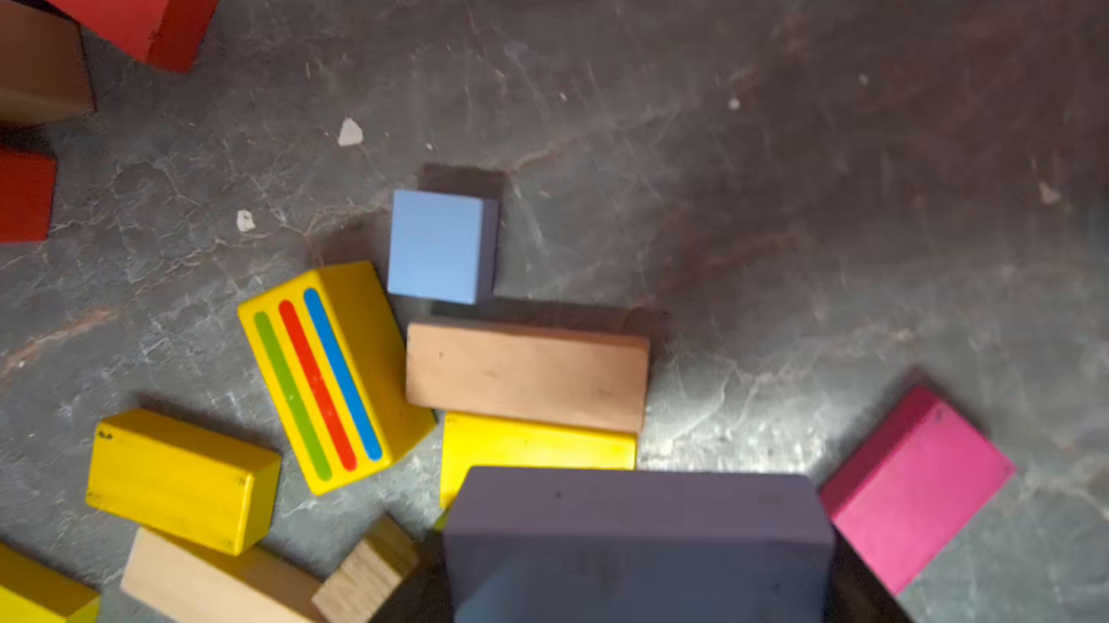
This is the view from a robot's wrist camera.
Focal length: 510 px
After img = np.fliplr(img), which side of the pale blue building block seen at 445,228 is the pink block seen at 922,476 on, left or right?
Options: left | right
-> left
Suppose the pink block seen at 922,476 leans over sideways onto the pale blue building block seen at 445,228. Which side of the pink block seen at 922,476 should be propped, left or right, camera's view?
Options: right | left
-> left
